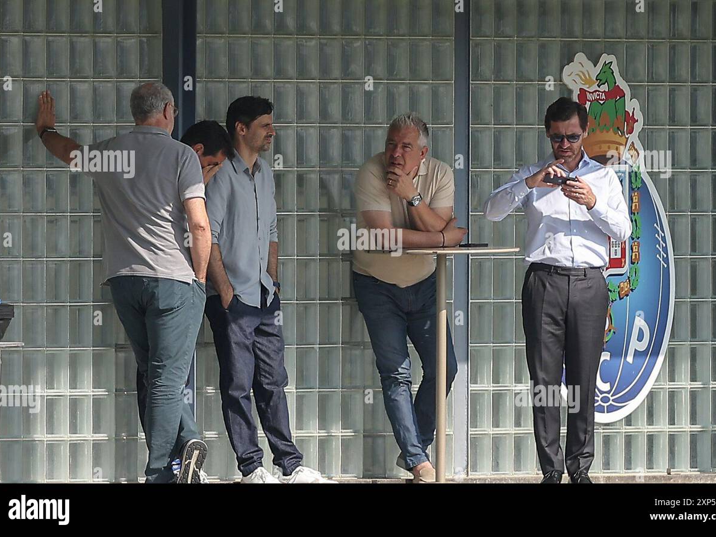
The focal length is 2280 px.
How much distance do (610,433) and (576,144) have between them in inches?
82.3

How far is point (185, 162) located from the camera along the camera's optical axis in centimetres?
1069

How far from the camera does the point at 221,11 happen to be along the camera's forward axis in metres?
12.2

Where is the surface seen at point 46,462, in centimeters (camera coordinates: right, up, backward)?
(-167, -104, -1223)

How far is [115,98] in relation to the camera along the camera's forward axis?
1211 centimetres

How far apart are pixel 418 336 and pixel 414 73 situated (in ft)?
4.76

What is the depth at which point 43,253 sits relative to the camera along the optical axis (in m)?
12.1

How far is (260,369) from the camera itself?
38.9 feet

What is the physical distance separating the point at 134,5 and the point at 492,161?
2.13 m

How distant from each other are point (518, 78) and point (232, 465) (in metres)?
2.63

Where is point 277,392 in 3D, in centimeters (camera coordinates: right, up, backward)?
(-42, -65, -1185)

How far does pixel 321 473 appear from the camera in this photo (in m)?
12.5

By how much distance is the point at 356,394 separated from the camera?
12531 mm

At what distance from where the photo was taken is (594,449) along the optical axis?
11791 mm

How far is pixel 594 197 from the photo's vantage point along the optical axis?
10.9 metres

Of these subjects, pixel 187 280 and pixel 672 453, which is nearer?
pixel 187 280

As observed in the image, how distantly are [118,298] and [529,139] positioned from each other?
287 cm

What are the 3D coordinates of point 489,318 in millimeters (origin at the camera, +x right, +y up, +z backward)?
(730, -278, -12637)

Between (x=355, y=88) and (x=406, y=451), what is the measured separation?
200cm

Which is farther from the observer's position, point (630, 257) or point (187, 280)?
point (630, 257)
